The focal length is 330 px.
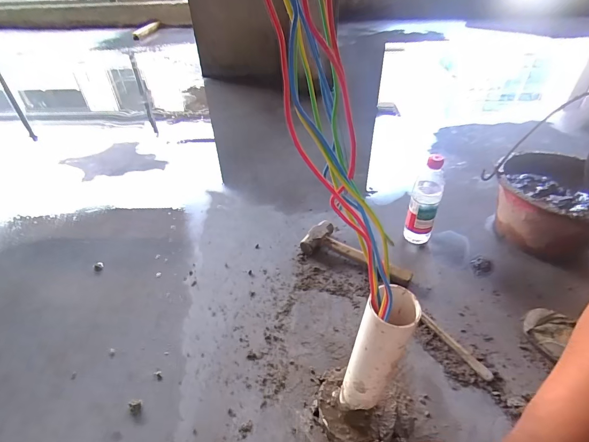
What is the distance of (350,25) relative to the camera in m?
2.267

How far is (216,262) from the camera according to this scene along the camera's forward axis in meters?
0.786

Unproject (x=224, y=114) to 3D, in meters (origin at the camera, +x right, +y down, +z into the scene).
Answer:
(-0.332, -0.504, 1.575)

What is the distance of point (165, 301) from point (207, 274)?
0.104 m

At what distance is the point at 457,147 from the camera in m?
1.182

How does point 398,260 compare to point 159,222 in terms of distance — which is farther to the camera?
point 159,222

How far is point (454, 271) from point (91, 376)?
753mm

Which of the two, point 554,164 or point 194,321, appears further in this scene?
point 554,164

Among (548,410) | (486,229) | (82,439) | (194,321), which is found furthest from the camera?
(486,229)

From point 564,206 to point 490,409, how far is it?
1.556 feet

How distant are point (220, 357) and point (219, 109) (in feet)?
4.252

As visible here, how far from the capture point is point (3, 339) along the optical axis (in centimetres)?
64.1

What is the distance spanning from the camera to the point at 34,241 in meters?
0.817

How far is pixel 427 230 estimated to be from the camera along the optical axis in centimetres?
78.9

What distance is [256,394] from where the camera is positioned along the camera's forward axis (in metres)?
0.553

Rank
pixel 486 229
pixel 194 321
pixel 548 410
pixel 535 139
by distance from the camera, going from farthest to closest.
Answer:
pixel 535 139, pixel 486 229, pixel 194 321, pixel 548 410

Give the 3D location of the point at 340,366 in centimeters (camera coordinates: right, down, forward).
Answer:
(8.0, 25.5, 58.1)

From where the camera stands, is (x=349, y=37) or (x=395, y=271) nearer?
(x=395, y=271)

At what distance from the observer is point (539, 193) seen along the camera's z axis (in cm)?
75.1

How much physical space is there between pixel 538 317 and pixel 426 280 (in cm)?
20.2

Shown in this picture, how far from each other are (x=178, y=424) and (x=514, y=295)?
0.680m

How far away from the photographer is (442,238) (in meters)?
0.829

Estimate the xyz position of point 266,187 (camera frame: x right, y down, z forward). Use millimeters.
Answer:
(-90, -106, 1056)
